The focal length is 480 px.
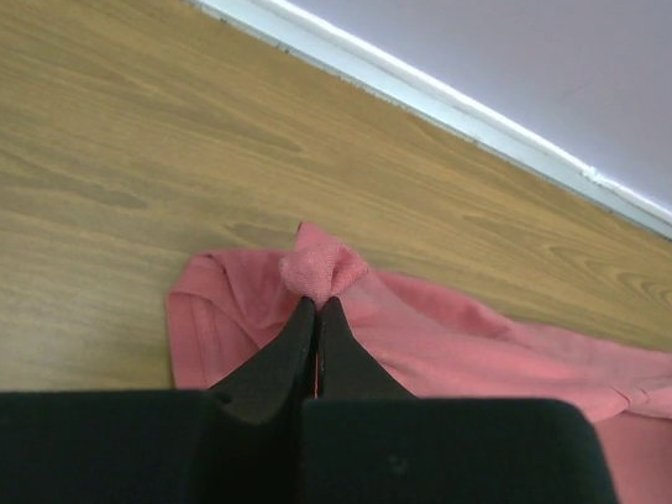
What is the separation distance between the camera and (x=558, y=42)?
1.158 feet

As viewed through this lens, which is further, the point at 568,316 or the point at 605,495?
the point at 568,316

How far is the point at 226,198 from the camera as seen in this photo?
0.32 meters

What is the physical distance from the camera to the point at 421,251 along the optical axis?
0.38 metres

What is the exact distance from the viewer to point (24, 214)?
26.8 centimetres

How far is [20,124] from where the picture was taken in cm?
27.6

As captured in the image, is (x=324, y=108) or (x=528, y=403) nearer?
(x=528, y=403)

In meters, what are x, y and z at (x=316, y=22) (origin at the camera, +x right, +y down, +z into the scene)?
(-0.015, -0.180, 0.376)

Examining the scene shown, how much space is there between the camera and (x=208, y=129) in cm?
32.3

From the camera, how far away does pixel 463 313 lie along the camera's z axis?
1.158 ft

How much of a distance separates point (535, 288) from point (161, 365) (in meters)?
0.31

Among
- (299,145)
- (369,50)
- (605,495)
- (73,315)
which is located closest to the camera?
(605,495)

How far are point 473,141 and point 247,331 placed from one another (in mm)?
266

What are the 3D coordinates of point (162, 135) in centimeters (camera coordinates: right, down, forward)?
(-11.1, -7.5, 30.9)

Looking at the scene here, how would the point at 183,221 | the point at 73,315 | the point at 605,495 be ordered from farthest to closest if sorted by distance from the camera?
the point at 183,221, the point at 73,315, the point at 605,495

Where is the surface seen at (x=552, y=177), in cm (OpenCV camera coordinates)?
(21.0, -7.3, 46.5)

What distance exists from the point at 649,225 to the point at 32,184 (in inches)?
22.17

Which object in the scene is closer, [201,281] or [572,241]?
[201,281]

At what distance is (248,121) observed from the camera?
336 mm

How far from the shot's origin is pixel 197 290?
291 millimetres

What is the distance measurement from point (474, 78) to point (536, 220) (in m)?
0.14

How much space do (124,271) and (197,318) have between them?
0.05 metres

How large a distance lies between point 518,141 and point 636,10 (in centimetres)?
15.5
